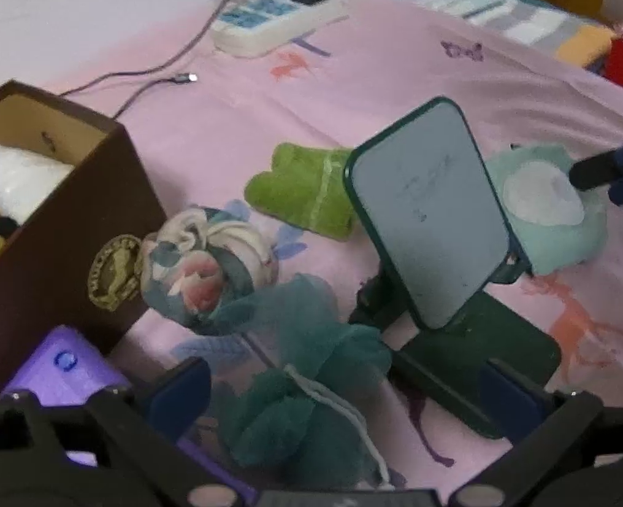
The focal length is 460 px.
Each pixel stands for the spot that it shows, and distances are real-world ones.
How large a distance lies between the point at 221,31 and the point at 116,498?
500 millimetres

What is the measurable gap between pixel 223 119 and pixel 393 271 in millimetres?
279

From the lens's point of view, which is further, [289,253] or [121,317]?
[289,253]

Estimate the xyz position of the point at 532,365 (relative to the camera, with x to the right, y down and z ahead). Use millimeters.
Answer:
(114, 59, 212)

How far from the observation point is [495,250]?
7.65 inches

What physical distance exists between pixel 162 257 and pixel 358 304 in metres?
0.106

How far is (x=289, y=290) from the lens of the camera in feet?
0.678

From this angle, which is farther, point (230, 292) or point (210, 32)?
point (210, 32)

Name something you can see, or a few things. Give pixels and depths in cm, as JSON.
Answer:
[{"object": "brown cardboard box", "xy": [47, 286], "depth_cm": 18.9}]

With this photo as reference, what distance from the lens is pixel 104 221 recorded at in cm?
21.2

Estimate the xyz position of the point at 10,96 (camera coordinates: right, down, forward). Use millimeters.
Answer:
(-249, -126, 298)

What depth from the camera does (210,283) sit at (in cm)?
22.8

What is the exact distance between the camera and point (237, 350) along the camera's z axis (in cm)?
24.3

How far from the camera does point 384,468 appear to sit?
0.601ft

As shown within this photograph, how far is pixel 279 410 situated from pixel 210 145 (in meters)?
0.252

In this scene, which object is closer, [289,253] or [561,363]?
[561,363]

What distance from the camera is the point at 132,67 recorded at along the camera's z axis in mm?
492

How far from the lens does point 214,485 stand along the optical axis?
2.52 inches
